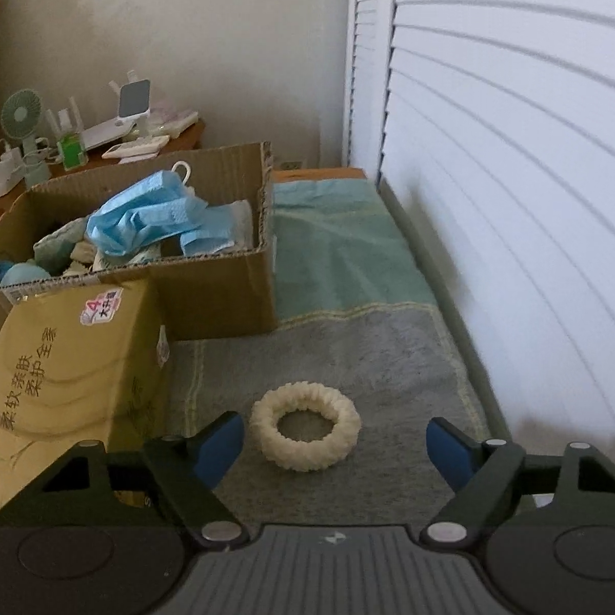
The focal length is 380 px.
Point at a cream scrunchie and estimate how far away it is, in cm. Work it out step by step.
Position in the image: (301, 456)
Endpoints: (260, 445), (353, 404)
Apparent size = sqrt((353 - 260)**2 + (445 - 404)**2) = 102 px
Actual size ~ 4.4 cm
Depth = focal length * actual size / apparent size = 380 * 4.4 / 102 = 16.4 cm
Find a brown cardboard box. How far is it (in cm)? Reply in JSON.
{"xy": [210, 296], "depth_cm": 19.1}
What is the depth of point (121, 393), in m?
0.130
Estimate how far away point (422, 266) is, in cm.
30.8
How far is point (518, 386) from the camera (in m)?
0.182
